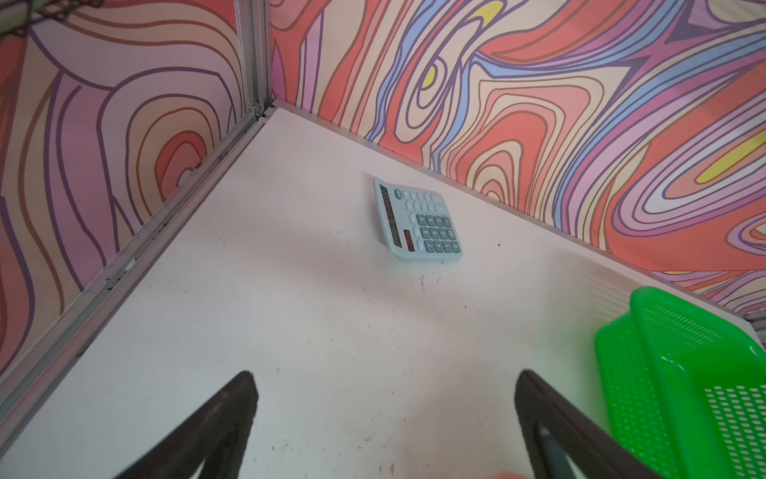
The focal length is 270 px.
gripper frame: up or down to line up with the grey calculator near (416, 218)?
Down.
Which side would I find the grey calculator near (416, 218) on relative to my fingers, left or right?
Right.
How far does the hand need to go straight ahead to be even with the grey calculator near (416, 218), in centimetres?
Roughly 31.7 cm.
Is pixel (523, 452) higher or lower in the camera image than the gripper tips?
Lower.
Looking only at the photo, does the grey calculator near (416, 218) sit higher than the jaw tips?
Yes.
